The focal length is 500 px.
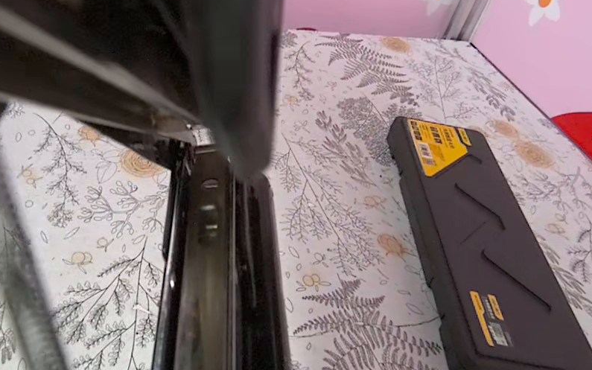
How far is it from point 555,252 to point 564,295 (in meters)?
0.084

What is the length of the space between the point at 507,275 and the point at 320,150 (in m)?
0.179

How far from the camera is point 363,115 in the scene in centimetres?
54.4

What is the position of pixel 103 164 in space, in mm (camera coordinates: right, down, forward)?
(-159, -16, 388)

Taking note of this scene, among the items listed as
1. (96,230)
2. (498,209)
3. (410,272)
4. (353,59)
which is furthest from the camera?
(353,59)

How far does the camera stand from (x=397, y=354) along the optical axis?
0.347 metres

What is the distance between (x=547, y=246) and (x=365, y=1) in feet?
1.356

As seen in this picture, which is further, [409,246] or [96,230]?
[409,246]

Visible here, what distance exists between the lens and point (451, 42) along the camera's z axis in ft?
2.416

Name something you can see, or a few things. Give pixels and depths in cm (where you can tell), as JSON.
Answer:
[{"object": "thin spring", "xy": [42, 316]}, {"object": "flat black case", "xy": [500, 260], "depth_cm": 40.0}]

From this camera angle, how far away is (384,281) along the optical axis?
39.0cm

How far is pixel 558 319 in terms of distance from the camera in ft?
1.227

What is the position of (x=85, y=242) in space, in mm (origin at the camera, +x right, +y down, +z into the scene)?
(-148, 38, 332)

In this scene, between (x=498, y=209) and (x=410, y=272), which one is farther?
(x=498, y=209)

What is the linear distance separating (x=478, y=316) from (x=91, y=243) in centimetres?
26.1

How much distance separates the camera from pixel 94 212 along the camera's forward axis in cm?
35.2

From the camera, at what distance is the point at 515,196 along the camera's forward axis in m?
0.465

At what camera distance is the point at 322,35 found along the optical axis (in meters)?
0.659
